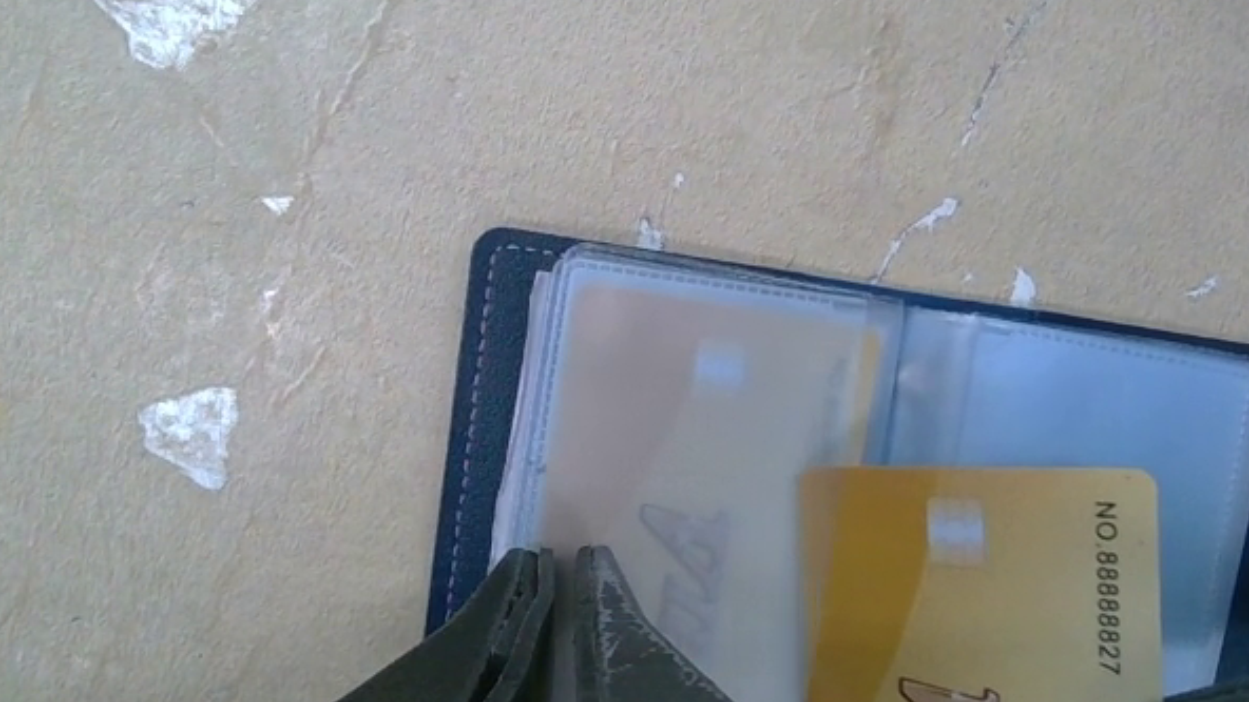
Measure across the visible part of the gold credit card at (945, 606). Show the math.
True span ~ 5.4 cm
Endpoints: (805, 608), (1159, 604)
Apparent span = sqrt((1159 - 805)**2 + (608 - 604)**2) = 354 px
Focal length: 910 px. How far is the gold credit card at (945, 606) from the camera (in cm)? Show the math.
Distance = focal length * true span / apparent span = 910 * 5.4 / 354 = 13.9 cm
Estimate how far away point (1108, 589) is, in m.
0.14
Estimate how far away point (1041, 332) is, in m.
0.16
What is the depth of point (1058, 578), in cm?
14.7
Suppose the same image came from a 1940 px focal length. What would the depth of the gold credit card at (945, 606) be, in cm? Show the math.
Distance = focal length * true span / apparent span = 1940 * 5.4 / 354 = 29.6 cm
